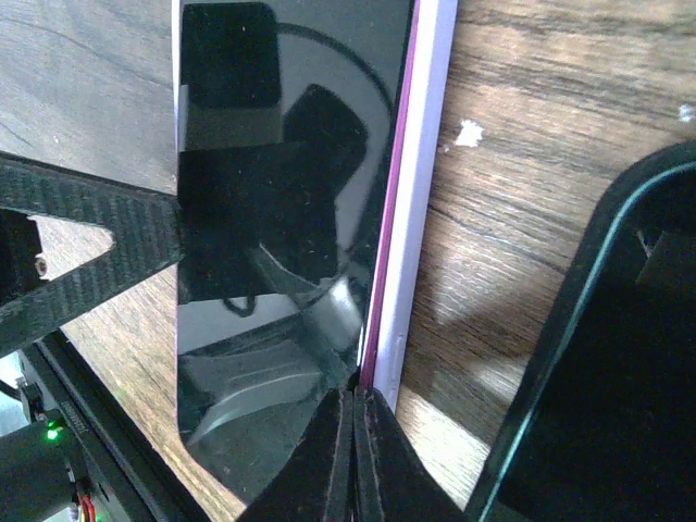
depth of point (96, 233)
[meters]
approx. 0.210 m
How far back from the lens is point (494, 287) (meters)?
approx. 0.085 m
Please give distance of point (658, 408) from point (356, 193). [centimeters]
approx. 6.1 cm
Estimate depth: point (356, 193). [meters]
approx. 0.086 m
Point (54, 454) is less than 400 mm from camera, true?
yes
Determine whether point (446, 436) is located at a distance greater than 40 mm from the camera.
yes
